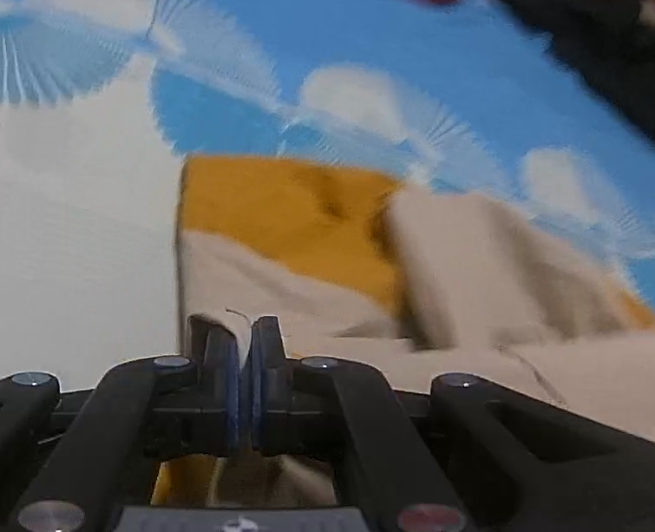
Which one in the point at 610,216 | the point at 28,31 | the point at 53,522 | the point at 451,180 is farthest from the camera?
the point at 610,216

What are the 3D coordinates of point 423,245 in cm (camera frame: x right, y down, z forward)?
(7.8, -1.6, 51.9)

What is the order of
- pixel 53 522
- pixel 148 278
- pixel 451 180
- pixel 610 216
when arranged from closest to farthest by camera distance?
pixel 53 522, pixel 148 278, pixel 451 180, pixel 610 216

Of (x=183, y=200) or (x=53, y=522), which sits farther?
(x=183, y=200)

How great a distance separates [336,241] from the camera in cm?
52.2

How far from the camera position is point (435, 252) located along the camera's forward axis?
519 mm

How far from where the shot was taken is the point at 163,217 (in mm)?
479

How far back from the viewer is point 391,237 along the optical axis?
0.531 m

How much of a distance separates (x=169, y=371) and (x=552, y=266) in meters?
0.527

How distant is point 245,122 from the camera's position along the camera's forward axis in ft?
1.959

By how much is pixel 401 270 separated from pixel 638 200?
63.6 centimetres

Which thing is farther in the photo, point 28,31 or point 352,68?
point 352,68

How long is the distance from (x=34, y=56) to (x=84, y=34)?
7.1cm

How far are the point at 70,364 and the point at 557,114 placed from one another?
87.8cm

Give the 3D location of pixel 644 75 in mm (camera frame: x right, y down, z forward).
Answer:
(672, -369, 1183)

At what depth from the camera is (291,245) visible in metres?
0.499

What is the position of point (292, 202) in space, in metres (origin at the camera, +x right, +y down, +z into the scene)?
(-0.028, -0.052, 0.527)

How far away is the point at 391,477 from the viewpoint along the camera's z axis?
7.3 cm

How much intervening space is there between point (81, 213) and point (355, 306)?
0.692ft

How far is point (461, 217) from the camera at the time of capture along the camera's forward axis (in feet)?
1.863

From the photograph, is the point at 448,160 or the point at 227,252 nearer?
the point at 227,252

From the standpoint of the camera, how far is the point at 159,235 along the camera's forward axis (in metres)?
0.465

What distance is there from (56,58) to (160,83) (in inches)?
4.03
